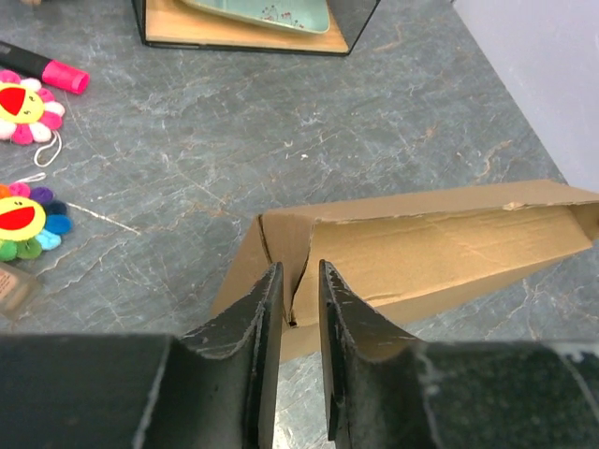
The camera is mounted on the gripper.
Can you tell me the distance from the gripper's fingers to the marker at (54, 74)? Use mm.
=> roughly 360 mm
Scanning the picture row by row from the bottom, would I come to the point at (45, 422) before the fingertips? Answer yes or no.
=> yes
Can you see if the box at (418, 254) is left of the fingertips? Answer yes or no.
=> no
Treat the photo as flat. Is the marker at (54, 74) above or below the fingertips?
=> above
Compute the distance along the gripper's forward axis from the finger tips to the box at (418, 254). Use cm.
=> roughly 4 cm
